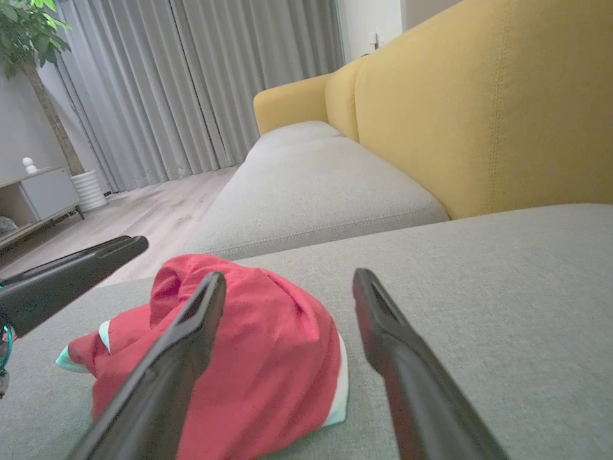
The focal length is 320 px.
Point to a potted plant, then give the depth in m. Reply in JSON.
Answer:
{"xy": [13, 32], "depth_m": 2.401}

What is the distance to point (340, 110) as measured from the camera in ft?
6.084

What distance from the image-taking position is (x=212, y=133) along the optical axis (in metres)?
3.560

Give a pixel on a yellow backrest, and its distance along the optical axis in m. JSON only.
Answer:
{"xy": [514, 109], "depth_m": 0.504}

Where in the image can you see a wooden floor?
(156, 210)

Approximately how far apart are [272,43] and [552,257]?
11.756 feet

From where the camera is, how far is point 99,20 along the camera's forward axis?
3.094 meters

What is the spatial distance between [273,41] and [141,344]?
3.687m

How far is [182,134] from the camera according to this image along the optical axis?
353.5 centimetres

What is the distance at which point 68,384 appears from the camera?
25.9 cm

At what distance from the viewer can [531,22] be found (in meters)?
0.468

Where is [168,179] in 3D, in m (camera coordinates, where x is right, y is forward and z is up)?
(-1.639, 3.693, 0.600)

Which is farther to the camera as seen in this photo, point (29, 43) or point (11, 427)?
point (29, 43)

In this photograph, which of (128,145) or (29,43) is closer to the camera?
(29,43)

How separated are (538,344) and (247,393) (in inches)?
8.01

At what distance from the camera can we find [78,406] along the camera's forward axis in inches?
9.18

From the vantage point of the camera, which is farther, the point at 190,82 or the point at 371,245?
the point at 190,82

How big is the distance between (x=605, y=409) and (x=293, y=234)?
1.610 ft

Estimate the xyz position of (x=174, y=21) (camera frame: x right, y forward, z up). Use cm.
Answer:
(-130.2, 315.5, 205.7)

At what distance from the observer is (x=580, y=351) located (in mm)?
211
